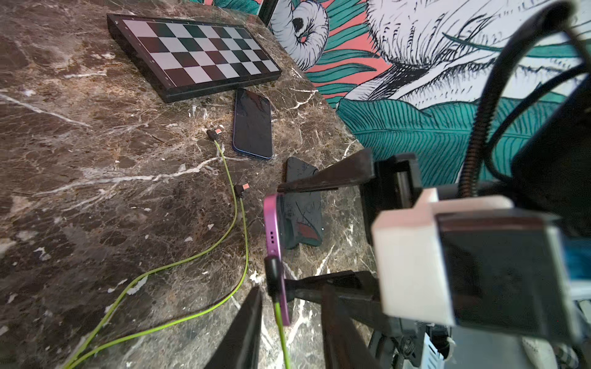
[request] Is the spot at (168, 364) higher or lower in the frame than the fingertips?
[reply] lower
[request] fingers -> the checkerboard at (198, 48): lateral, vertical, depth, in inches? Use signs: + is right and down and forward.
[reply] [-6.4, -4.6, +14.3]
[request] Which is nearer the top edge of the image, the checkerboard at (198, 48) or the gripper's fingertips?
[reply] the checkerboard at (198, 48)
